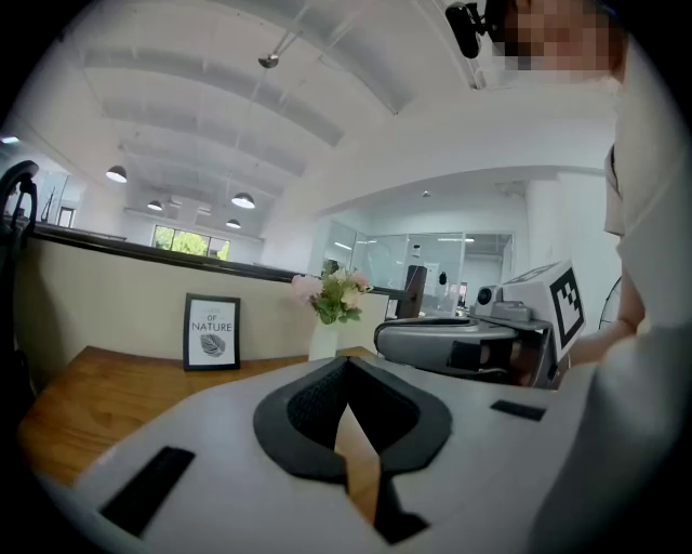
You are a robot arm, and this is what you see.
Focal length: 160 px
Operator: camera to point x=428, y=292 distance pls
Robot: ~10.1 feet.
Operator: camera to point x=364, y=184 distance pls
Robot: ~6.7 feet.
Operator: camera to point x=376, y=152 distance pls
Robot: ~6.3 feet.
Operator: camera to point x=218, y=199 distance pls
Robot: ~13.9 feet.
Operator: camera to point x=372, y=149 distance pls
Robot: ~6.5 feet.
Operator: camera to point x=300, y=267 distance pls
Robot: ~10.7 feet.
Operator: From where this photo was taken, how far away is point x=400, y=148?
Robot: ~5.4 feet.
